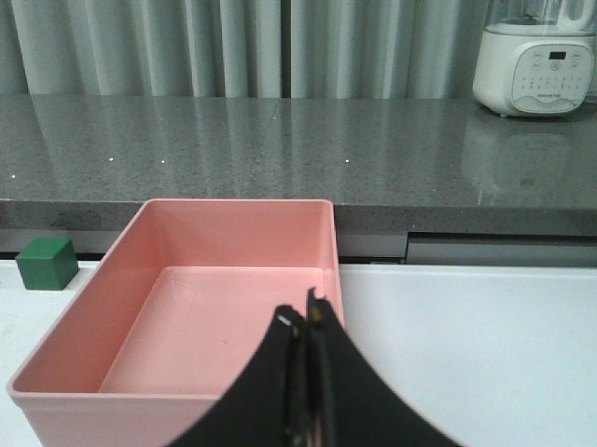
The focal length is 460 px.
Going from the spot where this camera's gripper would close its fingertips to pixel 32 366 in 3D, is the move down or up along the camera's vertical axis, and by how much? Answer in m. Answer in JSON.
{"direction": "down", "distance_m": 0.082}

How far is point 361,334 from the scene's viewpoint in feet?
1.691

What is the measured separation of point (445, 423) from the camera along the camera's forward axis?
0.415 meters

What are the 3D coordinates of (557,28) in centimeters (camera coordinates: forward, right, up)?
(89.6, 50.6, 35.7)

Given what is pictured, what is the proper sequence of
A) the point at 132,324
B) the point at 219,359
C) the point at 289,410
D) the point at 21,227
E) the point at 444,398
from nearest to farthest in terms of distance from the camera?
the point at 289,410
the point at 444,398
the point at 219,359
the point at 132,324
the point at 21,227

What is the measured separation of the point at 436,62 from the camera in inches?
44.67

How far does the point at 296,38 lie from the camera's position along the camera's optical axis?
110.6 cm

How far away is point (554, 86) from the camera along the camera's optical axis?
35.49 inches

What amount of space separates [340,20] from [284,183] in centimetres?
59.8

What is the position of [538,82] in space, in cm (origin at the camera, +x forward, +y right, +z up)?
(90.1, 47.2, 25.4)

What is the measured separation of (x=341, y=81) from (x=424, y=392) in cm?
85.7

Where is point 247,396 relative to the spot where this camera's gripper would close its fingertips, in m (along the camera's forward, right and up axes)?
(-0.042, -0.011, 0.002)

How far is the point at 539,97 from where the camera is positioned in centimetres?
91.4

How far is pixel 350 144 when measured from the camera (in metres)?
0.822

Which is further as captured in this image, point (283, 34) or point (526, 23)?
point (283, 34)

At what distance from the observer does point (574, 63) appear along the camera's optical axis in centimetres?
87.8

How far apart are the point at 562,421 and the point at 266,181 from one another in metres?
0.450

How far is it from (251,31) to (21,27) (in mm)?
552

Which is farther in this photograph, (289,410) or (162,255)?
(162,255)

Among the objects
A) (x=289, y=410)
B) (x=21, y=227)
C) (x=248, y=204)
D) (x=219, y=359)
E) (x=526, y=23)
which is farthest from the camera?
(x=526, y=23)

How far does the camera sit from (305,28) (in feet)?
3.589

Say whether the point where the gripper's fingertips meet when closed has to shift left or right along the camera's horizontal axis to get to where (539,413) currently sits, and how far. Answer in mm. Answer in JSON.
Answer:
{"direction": "right", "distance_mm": 221}

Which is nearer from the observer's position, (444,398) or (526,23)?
(444,398)

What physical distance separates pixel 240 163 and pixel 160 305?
27.6 centimetres

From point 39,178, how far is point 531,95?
88.9 cm

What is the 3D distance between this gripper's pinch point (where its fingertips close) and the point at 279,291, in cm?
47.1

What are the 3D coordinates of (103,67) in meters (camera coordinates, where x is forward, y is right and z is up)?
(1.154, -0.480, 0.362)
